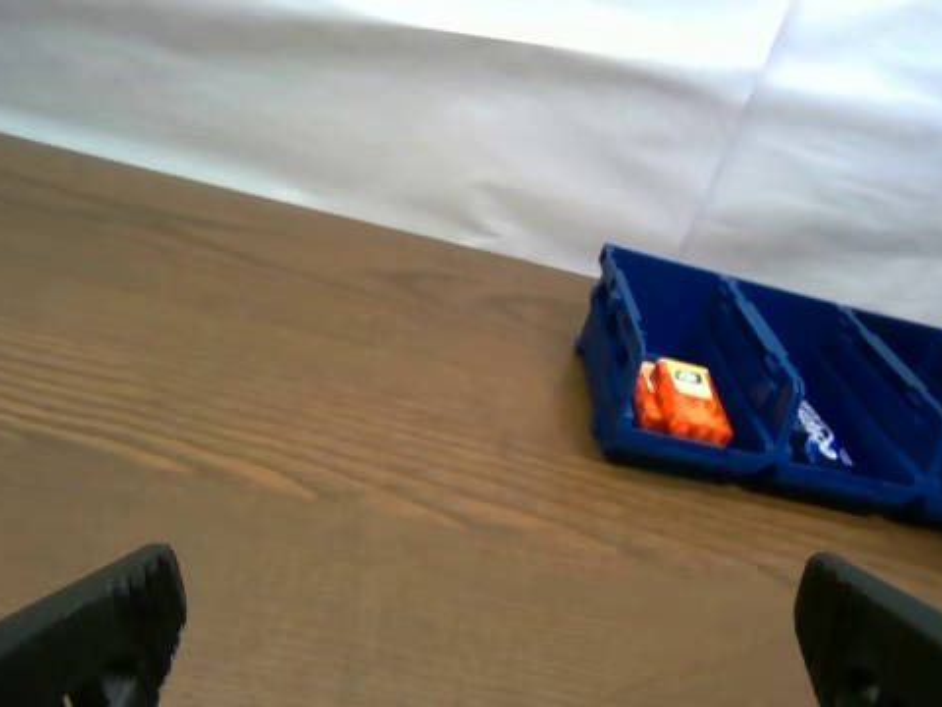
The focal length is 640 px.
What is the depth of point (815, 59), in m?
0.501
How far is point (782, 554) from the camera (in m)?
0.362
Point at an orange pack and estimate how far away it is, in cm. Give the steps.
Pixel: (693, 413)
Opposite edges: (678, 363), (702, 441)
Apparent size = √((702 - 678)² + (441 - 363)²) = 82 px
Actual size ≈ 5.2 cm
Distance = focal length × actual size / apparent size = 640 × 5.2 / 82 = 40.6 cm
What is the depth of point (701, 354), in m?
0.469
